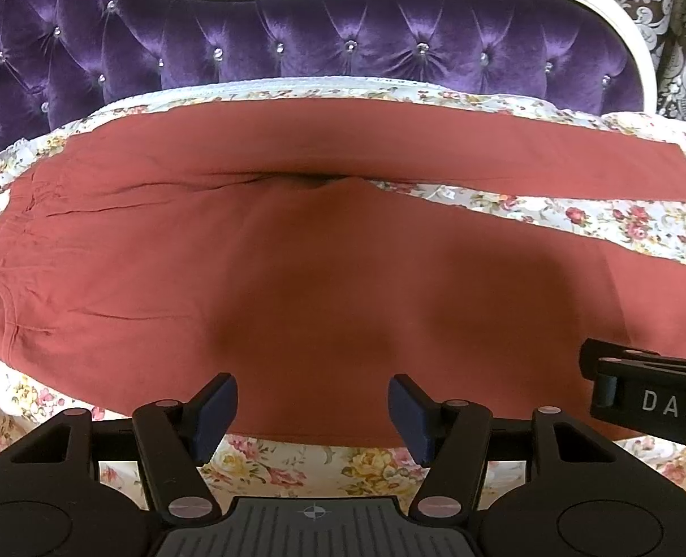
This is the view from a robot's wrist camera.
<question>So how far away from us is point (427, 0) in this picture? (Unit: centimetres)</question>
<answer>approximately 44.7 cm</answer>
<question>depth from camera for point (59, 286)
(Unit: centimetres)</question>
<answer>approximately 26.9 cm</answer>
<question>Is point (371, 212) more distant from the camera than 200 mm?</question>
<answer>yep</answer>
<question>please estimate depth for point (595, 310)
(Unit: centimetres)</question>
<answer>approximately 26.4 cm</answer>
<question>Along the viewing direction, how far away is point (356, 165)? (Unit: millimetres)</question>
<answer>approximately 348 mm</answer>
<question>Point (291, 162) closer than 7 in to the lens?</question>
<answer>nope</answer>
